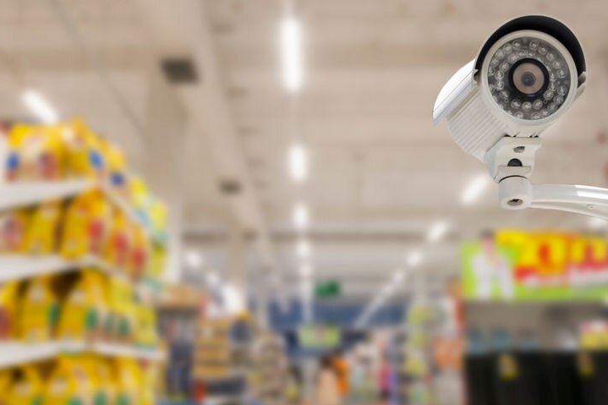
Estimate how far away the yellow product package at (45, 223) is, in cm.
217.0
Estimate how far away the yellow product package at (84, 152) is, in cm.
229.1
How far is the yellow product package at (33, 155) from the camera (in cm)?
222.5
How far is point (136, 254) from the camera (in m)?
2.784
